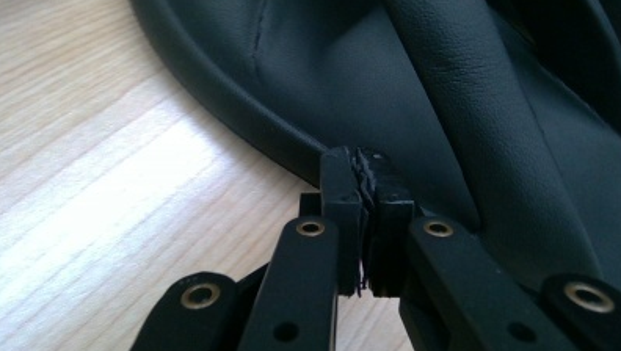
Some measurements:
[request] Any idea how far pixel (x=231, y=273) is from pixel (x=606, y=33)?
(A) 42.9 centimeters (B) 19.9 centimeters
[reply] (B) 19.9 centimeters
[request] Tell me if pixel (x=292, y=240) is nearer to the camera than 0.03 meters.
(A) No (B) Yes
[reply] (A) No
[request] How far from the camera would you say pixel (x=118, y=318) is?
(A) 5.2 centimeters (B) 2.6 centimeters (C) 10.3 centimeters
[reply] (C) 10.3 centimeters
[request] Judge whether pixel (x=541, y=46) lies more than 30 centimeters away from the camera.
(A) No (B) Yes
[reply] (A) No
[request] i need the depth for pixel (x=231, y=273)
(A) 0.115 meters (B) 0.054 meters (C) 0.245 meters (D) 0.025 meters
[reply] (A) 0.115 meters
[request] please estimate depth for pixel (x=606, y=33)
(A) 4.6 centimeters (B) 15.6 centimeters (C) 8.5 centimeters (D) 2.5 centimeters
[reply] (B) 15.6 centimeters
